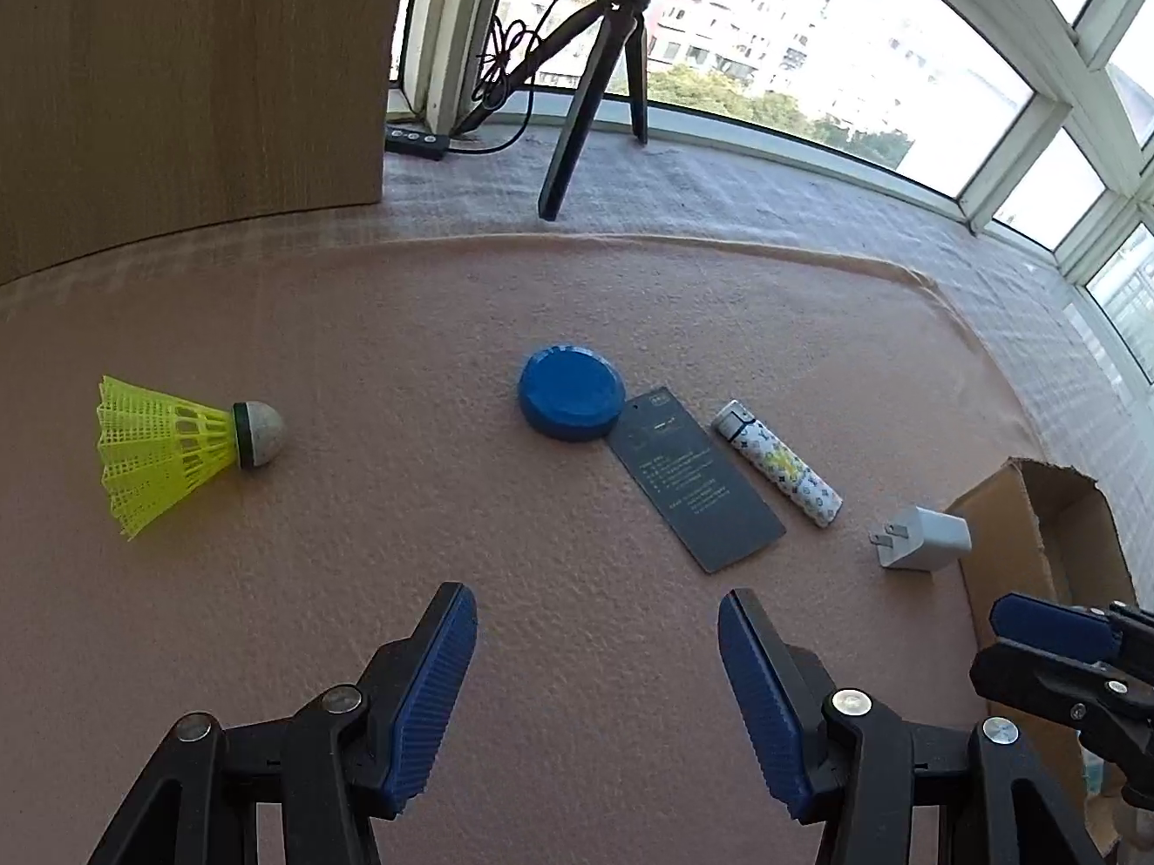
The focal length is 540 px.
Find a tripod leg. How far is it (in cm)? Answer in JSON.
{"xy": [617, 25], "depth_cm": 28.4}
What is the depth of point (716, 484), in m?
0.256
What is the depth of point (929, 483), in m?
0.313
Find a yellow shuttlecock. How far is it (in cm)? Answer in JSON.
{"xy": [161, 442], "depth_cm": 14.6}
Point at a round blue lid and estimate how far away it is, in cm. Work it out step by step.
Position in the image: (568, 388)
Edge pixels: (520, 376), (620, 409)
Size in the image = sqrt((620 - 520)^2 + (409 - 376)^2) = 105 px
Physical size: about 4.9 cm
Distance = focal length * physical size / size in the image = 540 * 4.9 / 105 = 25.2 cm
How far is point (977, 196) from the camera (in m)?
0.704
